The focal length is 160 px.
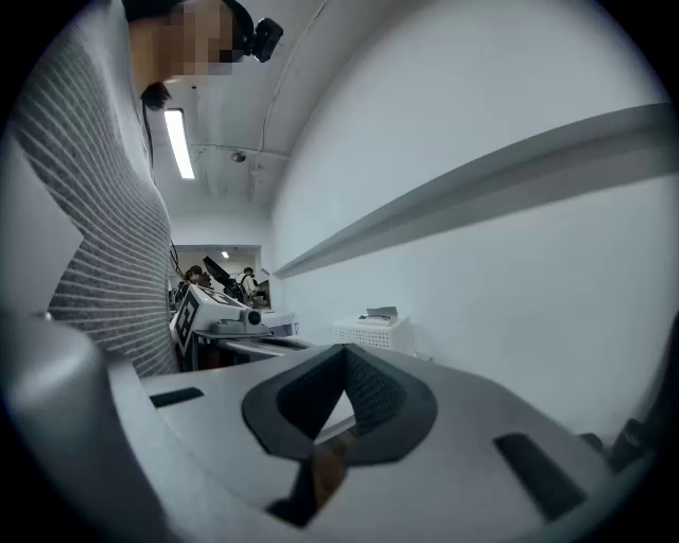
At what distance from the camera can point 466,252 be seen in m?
0.52

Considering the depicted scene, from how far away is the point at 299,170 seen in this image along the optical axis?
172.4cm

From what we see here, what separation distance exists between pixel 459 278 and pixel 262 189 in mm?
3823

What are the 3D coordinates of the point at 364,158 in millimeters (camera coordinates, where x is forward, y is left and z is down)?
(746, -126, -586)

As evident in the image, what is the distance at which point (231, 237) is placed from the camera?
9.879ft

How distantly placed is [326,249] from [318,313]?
679mm

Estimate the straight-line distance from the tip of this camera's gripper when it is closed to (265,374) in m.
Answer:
0.06

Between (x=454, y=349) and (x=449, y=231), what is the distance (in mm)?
491

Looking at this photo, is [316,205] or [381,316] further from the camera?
[316,205]

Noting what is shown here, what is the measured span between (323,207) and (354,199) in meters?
0.40

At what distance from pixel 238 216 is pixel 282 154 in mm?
1800

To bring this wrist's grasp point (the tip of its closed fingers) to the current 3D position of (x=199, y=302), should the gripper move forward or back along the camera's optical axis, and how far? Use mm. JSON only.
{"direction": "forward", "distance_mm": 24}

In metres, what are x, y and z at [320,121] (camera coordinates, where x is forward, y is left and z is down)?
(1.240, 0.194, -1.457)

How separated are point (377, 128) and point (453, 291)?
0.85 m

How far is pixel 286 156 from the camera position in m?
2.20

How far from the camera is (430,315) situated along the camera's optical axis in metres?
0.65

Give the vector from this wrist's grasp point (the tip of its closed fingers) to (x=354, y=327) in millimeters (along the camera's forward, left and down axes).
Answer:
(565, -69, 199)

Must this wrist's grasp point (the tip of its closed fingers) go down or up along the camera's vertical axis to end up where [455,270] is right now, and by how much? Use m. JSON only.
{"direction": "up", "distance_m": 0.046}

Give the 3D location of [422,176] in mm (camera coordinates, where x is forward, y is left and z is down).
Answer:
(486, -291, -329)

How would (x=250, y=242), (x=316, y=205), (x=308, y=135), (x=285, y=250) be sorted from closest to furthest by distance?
(x=316, y=205) < (x=308, y=135) < (x=285, y=250) < (x=250, y=242)

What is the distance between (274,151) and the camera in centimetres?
204.1

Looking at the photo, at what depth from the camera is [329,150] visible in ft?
3.52

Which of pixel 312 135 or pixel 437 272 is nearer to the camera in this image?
pixel 437 272

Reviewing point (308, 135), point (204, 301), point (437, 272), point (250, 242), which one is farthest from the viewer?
point (250, 242)

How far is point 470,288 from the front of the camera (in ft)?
1.67

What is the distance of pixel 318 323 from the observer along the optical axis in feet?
5.45
